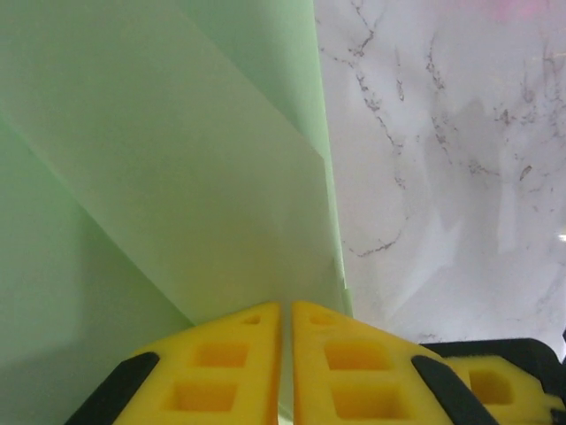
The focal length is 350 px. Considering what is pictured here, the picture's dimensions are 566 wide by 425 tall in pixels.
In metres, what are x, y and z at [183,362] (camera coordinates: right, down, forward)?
(-0.018, 0.027, 0.061)

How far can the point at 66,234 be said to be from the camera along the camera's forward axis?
61 millimetres

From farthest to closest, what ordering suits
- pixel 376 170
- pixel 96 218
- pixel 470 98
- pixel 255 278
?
pixel 470 98 → pixel 376 170 → pixel 255 278 → pixel 96 218

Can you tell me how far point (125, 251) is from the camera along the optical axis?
0.067 metres

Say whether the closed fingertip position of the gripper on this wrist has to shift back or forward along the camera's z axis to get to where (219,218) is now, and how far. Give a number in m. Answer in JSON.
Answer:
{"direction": "back", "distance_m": 0.019}

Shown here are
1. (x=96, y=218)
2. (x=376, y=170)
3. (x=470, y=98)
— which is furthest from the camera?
(x=470, y=98)

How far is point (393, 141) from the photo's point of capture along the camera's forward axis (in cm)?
11.2

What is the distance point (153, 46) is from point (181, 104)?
0.036 feet

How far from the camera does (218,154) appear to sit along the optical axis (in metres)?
0.073

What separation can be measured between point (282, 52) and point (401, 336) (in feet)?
0.366

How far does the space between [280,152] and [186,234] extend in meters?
0.029

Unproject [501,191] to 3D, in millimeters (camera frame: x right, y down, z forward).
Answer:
(108, -9, 168)

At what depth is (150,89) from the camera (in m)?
0.063

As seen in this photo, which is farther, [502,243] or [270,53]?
[502,243]

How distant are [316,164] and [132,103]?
0.048 meters

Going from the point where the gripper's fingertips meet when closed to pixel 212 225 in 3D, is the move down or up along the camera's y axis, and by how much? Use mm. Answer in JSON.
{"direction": "up", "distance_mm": 27}

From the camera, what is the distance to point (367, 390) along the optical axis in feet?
0.185

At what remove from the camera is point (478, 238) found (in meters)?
0.161

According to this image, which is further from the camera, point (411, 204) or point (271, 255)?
point (411, 204)

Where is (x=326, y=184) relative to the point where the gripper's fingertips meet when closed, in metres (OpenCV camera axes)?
(0.012, -0.037, 0.001)

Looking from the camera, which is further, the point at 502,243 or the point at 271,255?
the point at 502,243

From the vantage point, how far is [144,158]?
65 mm

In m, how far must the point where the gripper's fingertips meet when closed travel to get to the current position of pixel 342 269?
0.024

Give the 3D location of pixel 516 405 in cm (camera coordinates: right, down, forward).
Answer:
(5.8, 4.8, 8.5)

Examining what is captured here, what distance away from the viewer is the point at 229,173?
0.076 m

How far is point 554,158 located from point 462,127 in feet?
0.376
